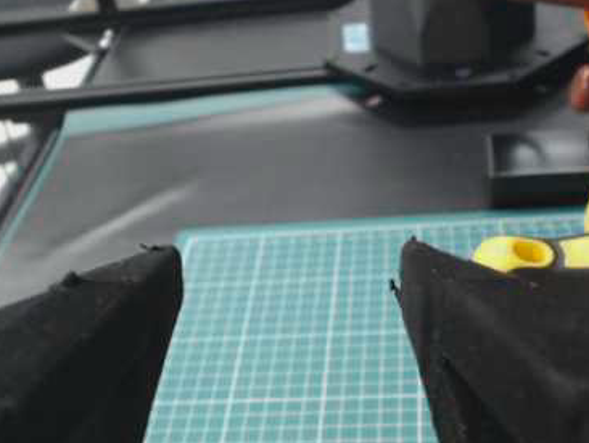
What's the distance to pixel column 21, row 350 from the camera position?
0.101 metres.
So how far is pixel column 502, row 178 from pixel column 374, row 136?
0.124 metres.
Tell me how far into the scene pixel column 502, row 178 sits, measured from the camera.
0.618 metres.
Depth reading at pixel column 219, row 126?
0.756 metres.
Do you think pixel column 520, row 326 or pixel column 256, row 414 is closer to the camera?
Pixel column 520, row 326.
